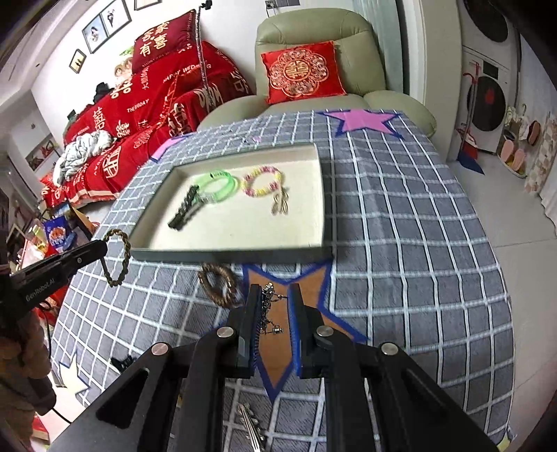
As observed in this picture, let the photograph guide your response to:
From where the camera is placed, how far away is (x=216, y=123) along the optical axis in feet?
2.579

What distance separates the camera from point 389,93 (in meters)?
0.693

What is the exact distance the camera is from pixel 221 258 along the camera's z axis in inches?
9.59

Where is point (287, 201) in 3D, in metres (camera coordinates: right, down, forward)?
(0.021, -0.051, 0.299)

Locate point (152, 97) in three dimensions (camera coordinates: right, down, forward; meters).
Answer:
(-0.999, -1.168, 1.289)

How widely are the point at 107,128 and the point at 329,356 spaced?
245.6 centimetres

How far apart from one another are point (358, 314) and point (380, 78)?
129.0cm

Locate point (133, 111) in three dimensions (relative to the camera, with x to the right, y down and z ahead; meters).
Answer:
(-1.265, -1.146, 1.381)

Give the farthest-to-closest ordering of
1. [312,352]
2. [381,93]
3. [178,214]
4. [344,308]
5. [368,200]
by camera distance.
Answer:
[381,93] → [178,214] → [368,200] → [344,308] → [312,352]

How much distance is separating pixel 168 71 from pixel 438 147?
6.624ft

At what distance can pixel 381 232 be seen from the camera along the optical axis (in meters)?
0.237

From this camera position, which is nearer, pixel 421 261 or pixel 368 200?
pixel 421 261

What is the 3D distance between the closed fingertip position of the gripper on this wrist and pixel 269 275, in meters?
0.108

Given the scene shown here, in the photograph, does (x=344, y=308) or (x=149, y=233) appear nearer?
(x=344, y=308)

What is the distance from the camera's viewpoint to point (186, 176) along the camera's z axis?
0.411m

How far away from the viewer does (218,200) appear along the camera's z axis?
33.1cm

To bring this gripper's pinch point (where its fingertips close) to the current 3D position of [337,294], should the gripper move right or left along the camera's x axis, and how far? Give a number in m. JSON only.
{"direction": "right", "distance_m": 0.064}

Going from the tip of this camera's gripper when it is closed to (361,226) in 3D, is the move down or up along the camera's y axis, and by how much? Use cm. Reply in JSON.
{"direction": "up", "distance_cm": 5.0}

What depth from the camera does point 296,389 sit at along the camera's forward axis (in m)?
0.157

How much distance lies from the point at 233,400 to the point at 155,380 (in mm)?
160

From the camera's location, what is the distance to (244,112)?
0.838 metres

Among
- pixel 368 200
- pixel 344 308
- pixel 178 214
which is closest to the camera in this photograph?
pixel 344 308

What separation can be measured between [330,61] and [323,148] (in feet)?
2.887

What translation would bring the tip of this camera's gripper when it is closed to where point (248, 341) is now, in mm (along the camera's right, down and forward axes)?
(-10, -1, -62)

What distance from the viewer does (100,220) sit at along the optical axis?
4.885ft

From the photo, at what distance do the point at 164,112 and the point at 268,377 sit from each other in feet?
4.603

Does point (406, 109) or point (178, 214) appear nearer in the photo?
point (178, 214)
